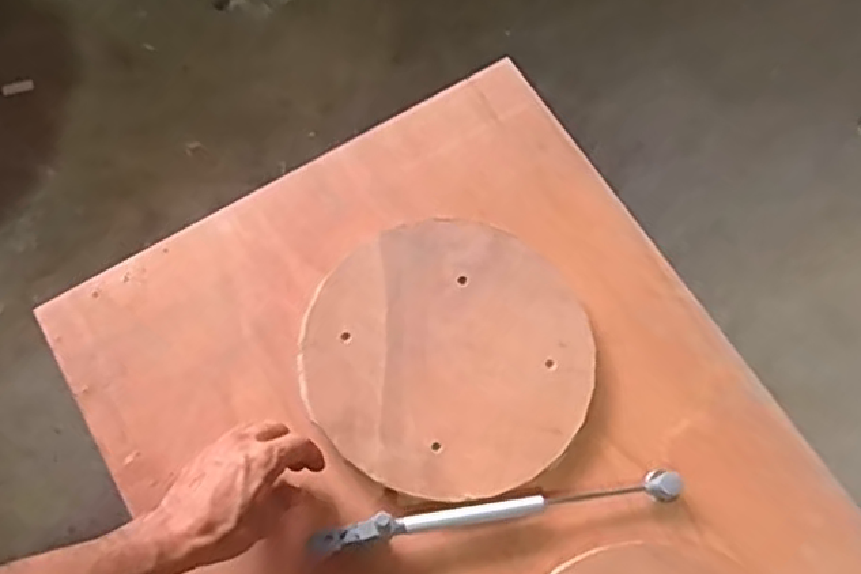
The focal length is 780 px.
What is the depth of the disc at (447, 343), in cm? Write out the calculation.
Opposite edges: (296, 359), (596, 359)
True span ≈ 27.6 cm
Span in the image = 596 − 296 = 300 px
Distance = focal length × true span ÷ span in the image = 780 × 27.6 ÷ 300 = 71.8 cm
